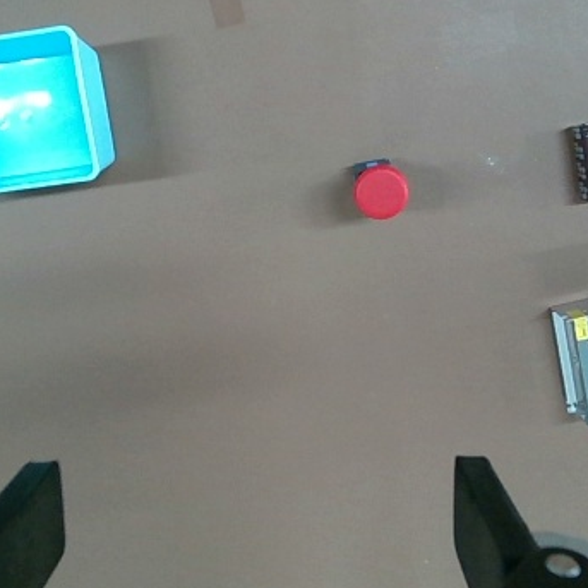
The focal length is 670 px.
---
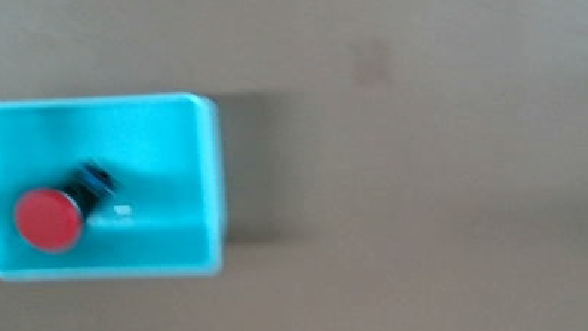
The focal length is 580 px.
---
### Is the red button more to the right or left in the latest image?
left

